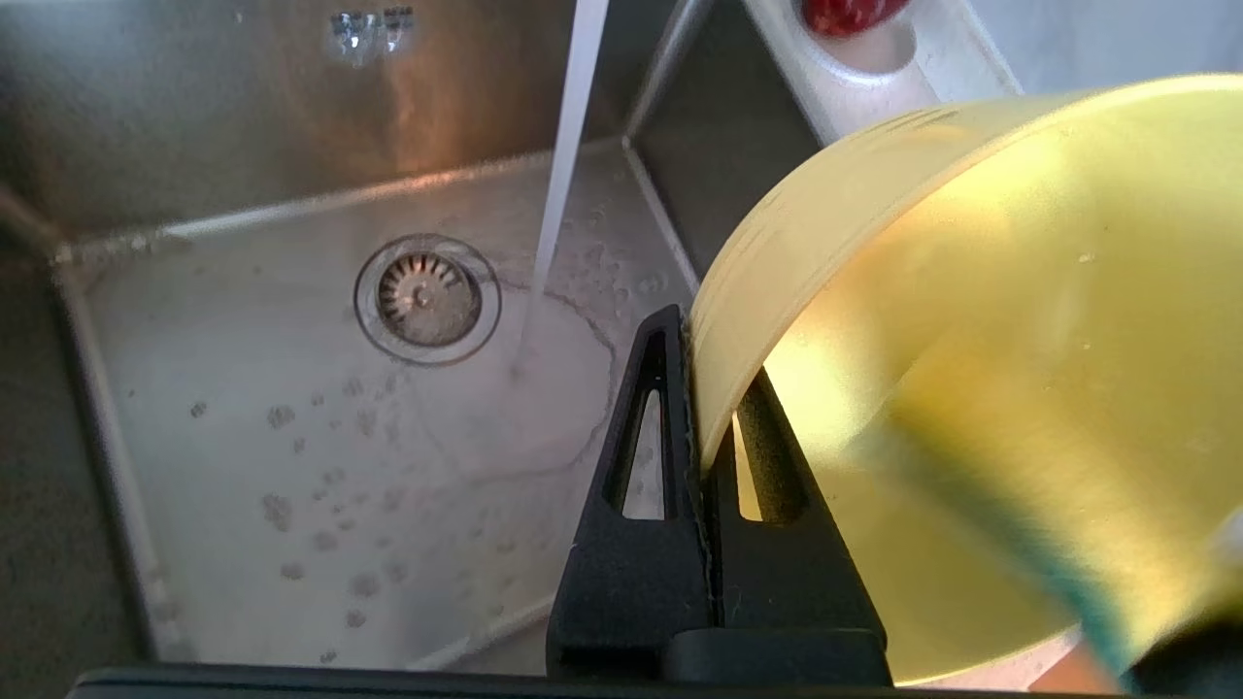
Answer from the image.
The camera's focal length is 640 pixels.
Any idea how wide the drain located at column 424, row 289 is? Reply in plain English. Roughly 4.7 inches.
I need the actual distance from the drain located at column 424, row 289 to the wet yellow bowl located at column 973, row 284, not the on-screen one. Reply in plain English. I'd say 18.6 inches.
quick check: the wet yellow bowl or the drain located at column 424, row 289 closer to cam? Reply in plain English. It's the wet yellow bowl.
